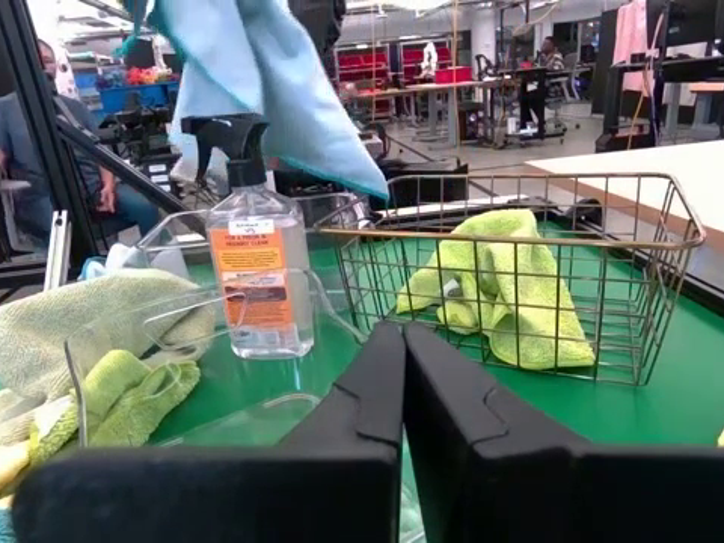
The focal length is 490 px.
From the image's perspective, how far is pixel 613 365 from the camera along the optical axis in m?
0.401

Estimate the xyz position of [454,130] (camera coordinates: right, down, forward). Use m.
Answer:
(0.933, -1.425, 4.940)

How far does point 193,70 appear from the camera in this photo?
398 mm

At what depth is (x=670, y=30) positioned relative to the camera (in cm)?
371.3

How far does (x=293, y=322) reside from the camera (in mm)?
447

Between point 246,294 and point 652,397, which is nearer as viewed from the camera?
point 652,397

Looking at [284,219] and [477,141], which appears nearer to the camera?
[284,219]

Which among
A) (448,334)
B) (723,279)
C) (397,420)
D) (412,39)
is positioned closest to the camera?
(397,420)

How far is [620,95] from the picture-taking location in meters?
4.285

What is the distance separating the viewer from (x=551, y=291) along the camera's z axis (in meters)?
0.420

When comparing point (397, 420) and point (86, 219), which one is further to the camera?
point (86, 219)

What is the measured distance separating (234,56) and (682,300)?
482 millimetres

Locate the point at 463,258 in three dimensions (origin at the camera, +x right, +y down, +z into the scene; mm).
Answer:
(101, -13, 489)

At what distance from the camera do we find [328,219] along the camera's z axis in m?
0.708

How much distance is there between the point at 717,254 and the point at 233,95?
0.629 metres

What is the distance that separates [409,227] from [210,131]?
17.36 inches

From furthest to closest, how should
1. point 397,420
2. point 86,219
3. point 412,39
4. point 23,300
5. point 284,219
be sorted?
point 412,39
point 86,219
point 284,219
point 23,300
point 397,420

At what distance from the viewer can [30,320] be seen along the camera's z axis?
0.332 metres

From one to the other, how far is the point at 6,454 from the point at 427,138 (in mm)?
5017

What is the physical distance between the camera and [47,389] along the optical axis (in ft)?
1.054

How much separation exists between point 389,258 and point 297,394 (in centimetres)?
31.9

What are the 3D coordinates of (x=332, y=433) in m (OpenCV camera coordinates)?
(-0.004, 0.020, 0.060)

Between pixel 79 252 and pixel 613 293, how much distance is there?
28.50 inches
